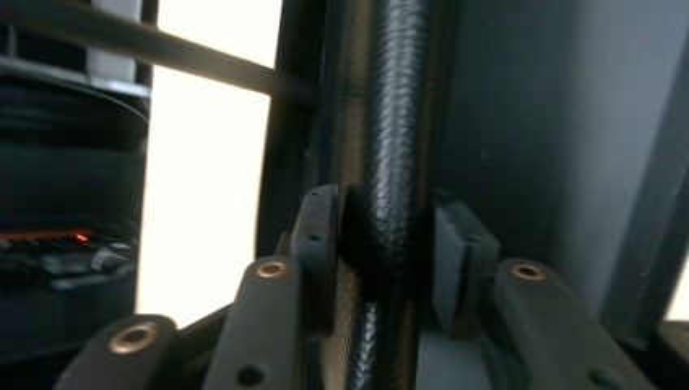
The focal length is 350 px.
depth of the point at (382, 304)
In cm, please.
Close to 9 centimetres.
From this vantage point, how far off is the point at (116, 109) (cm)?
137 centimetres.
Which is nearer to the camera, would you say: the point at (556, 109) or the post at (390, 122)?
The closer one is the post at (390, 122).
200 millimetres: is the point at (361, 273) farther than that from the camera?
no
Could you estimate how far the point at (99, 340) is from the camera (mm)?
That's 54 millimetres.
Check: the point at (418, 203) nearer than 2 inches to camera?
no
